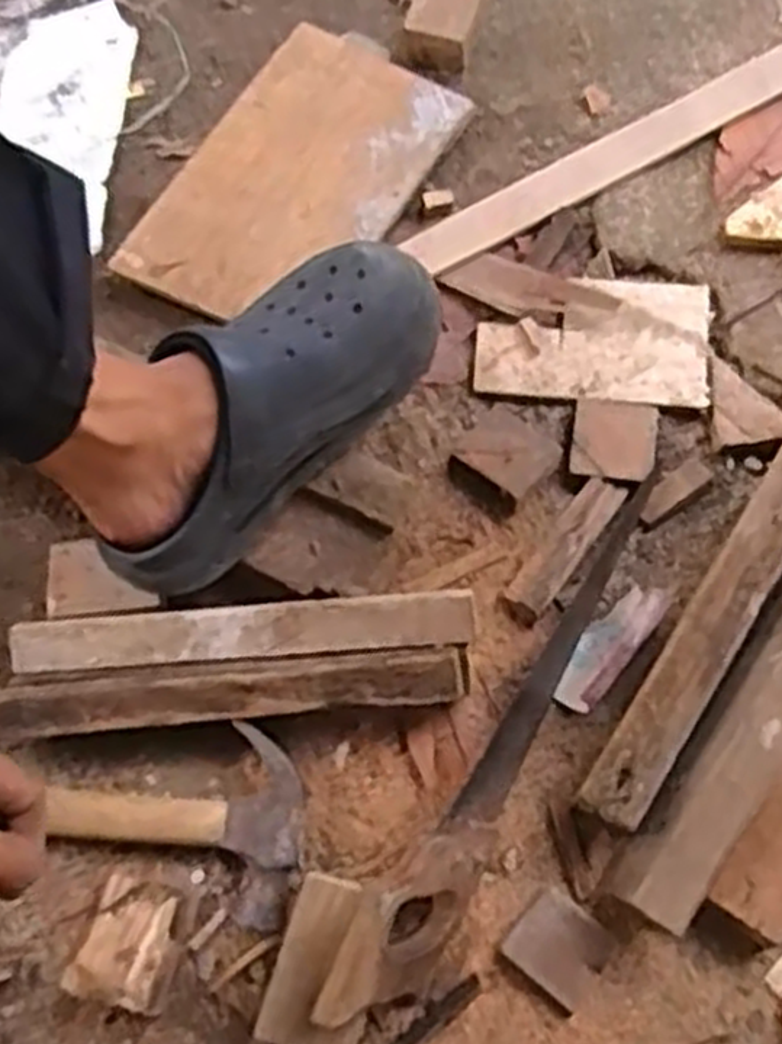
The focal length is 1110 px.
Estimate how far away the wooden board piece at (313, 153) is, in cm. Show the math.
Endpoints: (395, 62), (195, 310)
Real size ≈ 25.2 cm
Size in the image = √((395 − 195)² + (310 − 62)²) = 319 px
Depth = focal length × real size ÷ size in the image = 1110 × 25.2 ÷ 319 = 87.7 cm
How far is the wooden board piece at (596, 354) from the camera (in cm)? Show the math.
Endpoints: (476, 333), (709, 349)
Real size ≈ 18.0 cm
Size in the image = √((709 − 476)² + (349 − 333)²) = 234 px
Depth = focal length × real size ÷ size in the image = 1110 × 18.0 ÷ 234 = 85.4 cm
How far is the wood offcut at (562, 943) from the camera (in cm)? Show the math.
Endpoints: (514, 922), (592, 990)
Real size ≈ 6.4 cm
Size in the image = √((592 − 514)² + (990 − 922)²) = 103 px
Depth = focal length × real size ÷ size in the image = 1110 × 6.4 ÷ 103 = 69.0 cm
